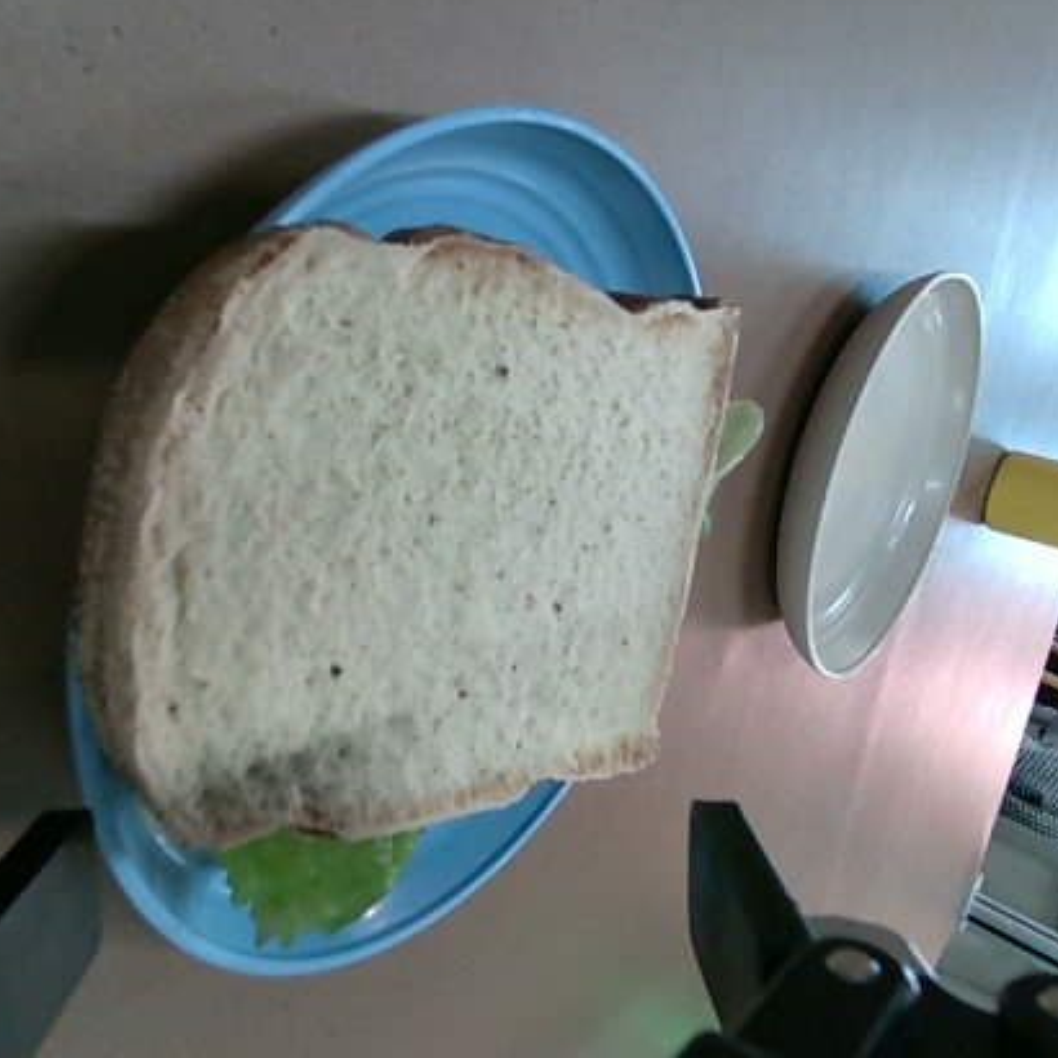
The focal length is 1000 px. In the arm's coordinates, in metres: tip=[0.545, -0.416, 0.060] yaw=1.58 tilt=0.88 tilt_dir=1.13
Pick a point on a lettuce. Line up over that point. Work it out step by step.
Lettuce: at (313, 878)
Spot straight below the gripper: (356, 797)
Gap right in the picture ~ -0.002 m
Gap up in the picture ~ -0.026 m
Picture right, in the arm's axes = (cos(yaw), sin(yaw)) = (cos(1.58), sin(1.58)) = (-0.009, 1.000)
Picture up, in the arm's axes = (-sin(yaw), cos(yaw)) = (-1.000, -0.009)
Move = gap right * picture right + gap up * picture up = -0.002 * (-0.009, 1.000) + (-0.026) * (-1.000, -0.009) = (0.026, -0.002) m
Goal = tip + move = (0.545, -0.416) + (0.026, -0.002) = (0.571, -0.418) m
Distance to move = sqrt(0.026**2 + (-0.002)**2) = 0.026 m
Lined up to begin with (within 0.02 m)? 0.026 >= 0.02, so no
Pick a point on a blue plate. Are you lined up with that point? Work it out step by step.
Blue plate: at (507, 169)
Spot straight below the gripper: (356, 797)
Gap right in the picture ~ 0.091 m
Gap up in the picture ~ 0.089 m
Picture right, in the arm's axes = (cos(yaw), sin(yaw)) = (cos(1.58), sin(1.58)) = (-0.009, 1.000)
Picture up, in the arm's axes = (-sin(yaw), cos(yaw)) = (-1.000, -0.009)
Move = gap right * picture right + gap up * picture up = 0.091 * (-0.009, 1.000) + 0.089 * (-1.000, -0.009) = (-0.090, 0.090) m
Goal = tip + move = (0.545, -0.416) + (-0.090, 0.090) = (0.455, -0.326) m
Distance to move = sqrt((-0.090)**2 + 0.090**2) = 0.127 m
Lined up (within 0.02 m)? 0.127 >= 0.02, so no
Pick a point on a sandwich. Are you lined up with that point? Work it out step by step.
Sandwich: at (403, 543)
Spot straight below the gripper: (356, 797)
Gap right in the picture ~ 0.017 m
Gap up in the picture ~ 0.041 m
Picture right, in the arm's axes = (cos(yaw), sin(yaw)) = (cos(1.58), sin(1.58)) = (-0.009, 1.000)
Picture up, in the arm's axes = (-sin(yaw), cos(yaw)) = (-1.000, -0.009)
Move = gap right * picture right + gap up * picture up = 0.017 * (-0.009, 1.000) + 0.041 * (-1.000, -0.009) = (-0.041, 0.017) m
Goal = tip + move = (0.545, -0.416) + (-0.041, 0.017) = (0.504, -0.399) m
Distance to move = sqrt((-0.041)**2 + 0.017**2) = 0.044 m
Lined up (within 0.02 m)? 0.044 >= 0.02, so no
